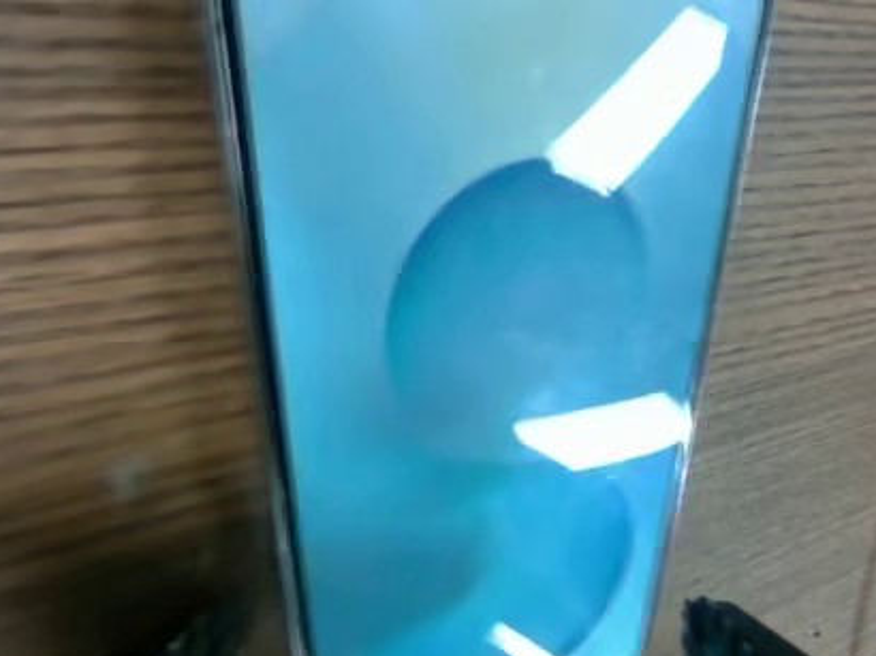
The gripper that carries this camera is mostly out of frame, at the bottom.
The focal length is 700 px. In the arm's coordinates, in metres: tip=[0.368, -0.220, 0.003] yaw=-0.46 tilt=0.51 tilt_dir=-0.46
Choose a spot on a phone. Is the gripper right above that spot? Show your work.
Phone: at (486, 146)
Going straight down, the gripper lands at: (428, 583)
Gap right in the picture: about 0.008 m
Gap up in the picture: about 0.062 m
Picture right, in the arm's axes = (cos(yaw), sin(yaw)) = (cos(-0.46), sin(-0.46)) = (0.896, -0.444)
Picture up, in the arm's axes = (-sin(yaw), cos(yaw)) = (0.444, 0.896)
Move = gap right * picture right + gap up * picture up = 0.008 * (0.896, -0.444) + 0.062 * (0.444, 0.896) = (0.035, 0.052) m
Target = tip + move = (0.368, -0.220) + (0.035, 0.052) = (0.403, -0.168) m
Distance to move = sqrt(0.035^2 + 0.052^2) = 0.063 m
Lined up (within 0.02 m)? 0.063 >= 0.02, so no
